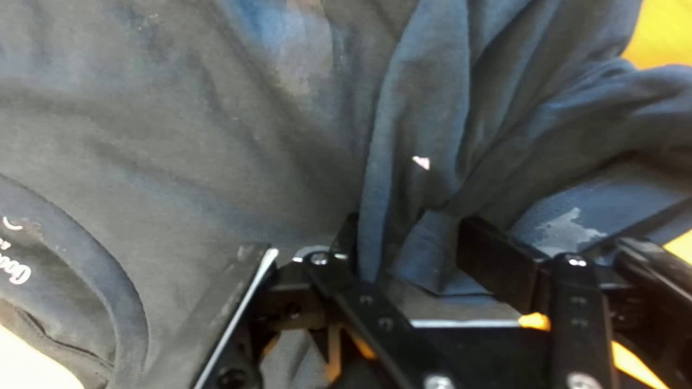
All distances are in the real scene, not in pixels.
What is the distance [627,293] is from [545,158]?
0.064 metres

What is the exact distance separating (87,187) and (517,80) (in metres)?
0.176

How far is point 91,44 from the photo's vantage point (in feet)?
0.490

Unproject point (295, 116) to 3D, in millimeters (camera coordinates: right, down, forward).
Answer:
(-20, -31, 154)

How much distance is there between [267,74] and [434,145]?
0.068 m

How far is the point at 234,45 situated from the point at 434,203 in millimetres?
98

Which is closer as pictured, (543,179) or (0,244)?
(543,179)

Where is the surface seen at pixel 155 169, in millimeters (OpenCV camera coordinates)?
(-80, -11, 164)

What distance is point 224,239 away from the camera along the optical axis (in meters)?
0.171

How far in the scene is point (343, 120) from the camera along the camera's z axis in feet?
0.505

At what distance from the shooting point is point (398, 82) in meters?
0.141

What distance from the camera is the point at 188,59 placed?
0.151 m

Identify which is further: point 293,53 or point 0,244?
point 0,244

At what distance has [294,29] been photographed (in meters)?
0.145

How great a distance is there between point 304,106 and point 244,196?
46 millimetres

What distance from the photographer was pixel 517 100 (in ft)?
0.487

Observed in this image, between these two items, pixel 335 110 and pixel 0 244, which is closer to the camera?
pixel 335 110

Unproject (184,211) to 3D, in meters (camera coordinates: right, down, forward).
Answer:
(-0.069, 0.006, 0.167)

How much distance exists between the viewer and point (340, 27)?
146 millimetres

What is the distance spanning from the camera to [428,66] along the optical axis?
5.48 inches
